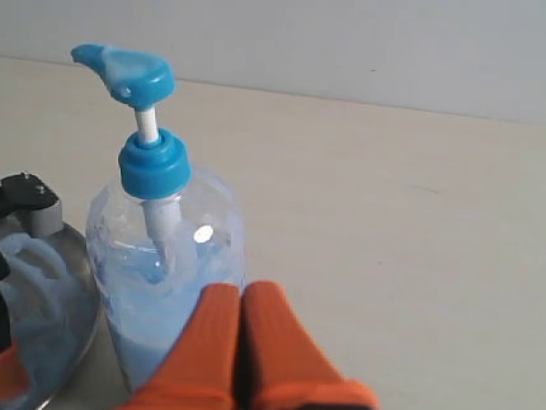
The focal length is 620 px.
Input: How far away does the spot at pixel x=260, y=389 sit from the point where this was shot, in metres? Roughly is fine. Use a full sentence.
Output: From the lens, the spot at pixel x=260, y=389 is about 0.09 m away.
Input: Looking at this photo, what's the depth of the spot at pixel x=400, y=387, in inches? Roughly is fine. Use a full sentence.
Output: The range from the camera to the spot at pixel x=400, y=387 is 18 in.
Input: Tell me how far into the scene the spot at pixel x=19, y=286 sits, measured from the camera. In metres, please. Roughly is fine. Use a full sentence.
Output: Looking through the camera, the spot at pixel x=19, y=286 is about 0.53 m away.
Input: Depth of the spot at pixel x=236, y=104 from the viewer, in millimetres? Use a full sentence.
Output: The spot at pixel x=236, y=104 sits 734 mm from the camera.
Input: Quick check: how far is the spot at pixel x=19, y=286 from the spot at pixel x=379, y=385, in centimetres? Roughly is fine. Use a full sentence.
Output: From the spot at pixel x=19, y=286 to the spot at pixel x=379, y=385 it is 30 cm.
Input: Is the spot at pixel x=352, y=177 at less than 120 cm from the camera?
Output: Yes.
